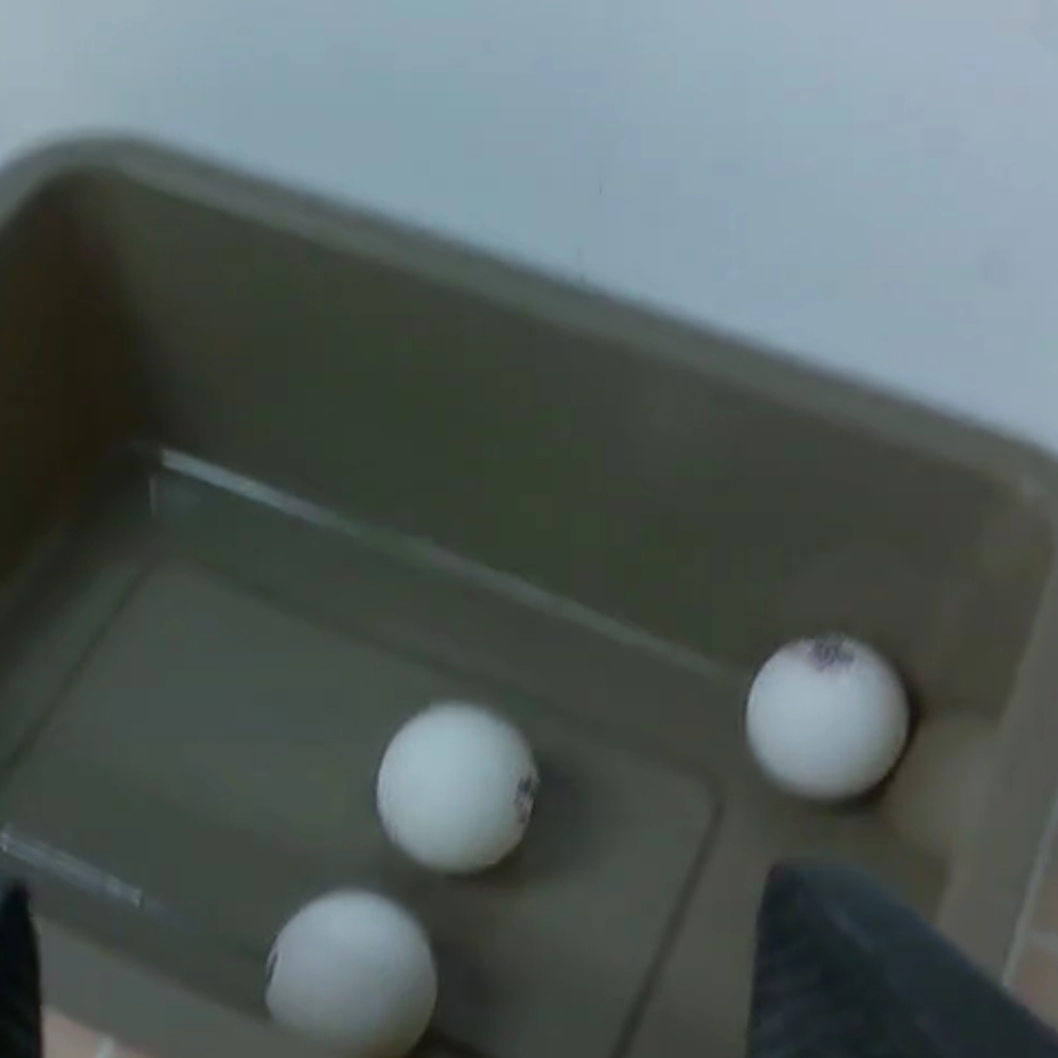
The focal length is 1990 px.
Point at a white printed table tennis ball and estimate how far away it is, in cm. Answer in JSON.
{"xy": [351, 957], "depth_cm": 45.4}
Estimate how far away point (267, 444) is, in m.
0.579
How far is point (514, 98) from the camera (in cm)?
48.7
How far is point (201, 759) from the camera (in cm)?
53.0
